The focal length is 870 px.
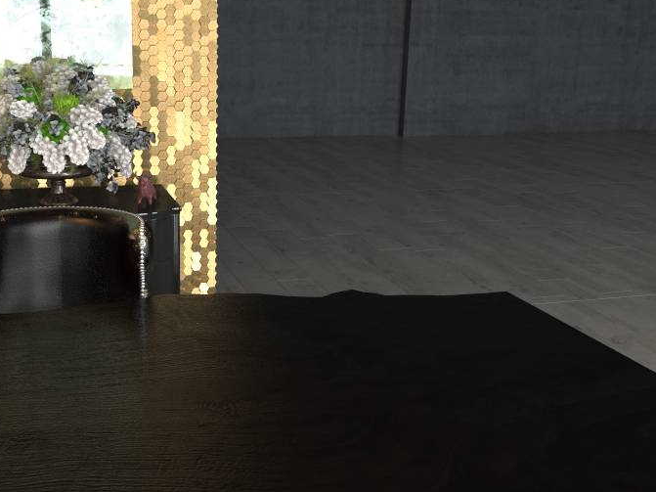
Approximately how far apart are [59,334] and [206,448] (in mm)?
627

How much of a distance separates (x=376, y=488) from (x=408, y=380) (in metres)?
0.42

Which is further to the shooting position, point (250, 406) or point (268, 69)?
point (268, 69)

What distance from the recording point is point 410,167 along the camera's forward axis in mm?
9786

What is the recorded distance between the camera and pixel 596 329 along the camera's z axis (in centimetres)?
484

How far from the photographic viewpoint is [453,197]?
8.26m

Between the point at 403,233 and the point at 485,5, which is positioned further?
the point at 485,5

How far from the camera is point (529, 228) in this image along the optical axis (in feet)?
23.4

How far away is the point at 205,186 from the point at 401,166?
5.36 m

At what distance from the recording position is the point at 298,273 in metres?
5.63

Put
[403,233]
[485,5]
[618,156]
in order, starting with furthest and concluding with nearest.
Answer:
1. [485,5]
2. [618,156]
3. [403,233]

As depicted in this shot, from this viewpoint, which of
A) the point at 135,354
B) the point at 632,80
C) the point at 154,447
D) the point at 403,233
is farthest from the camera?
the point at 632,80

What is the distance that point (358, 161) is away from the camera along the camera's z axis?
1006 centimetres

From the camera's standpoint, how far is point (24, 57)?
420cm

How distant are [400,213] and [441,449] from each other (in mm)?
6058

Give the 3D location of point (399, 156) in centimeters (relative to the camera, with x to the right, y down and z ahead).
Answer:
(86, -109, 1060)

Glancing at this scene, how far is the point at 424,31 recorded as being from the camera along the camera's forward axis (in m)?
12.0

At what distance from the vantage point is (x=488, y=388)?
171 centimetres

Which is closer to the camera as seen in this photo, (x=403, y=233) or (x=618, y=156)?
(x=403, y=233)

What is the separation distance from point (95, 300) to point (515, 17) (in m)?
11.2

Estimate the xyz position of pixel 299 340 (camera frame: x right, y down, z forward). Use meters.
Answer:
(-0.06, 0.21, 1.92)

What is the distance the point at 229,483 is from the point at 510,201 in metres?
7.14

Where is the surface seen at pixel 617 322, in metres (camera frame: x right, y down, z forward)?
(1.61, 0.43, 4.97)
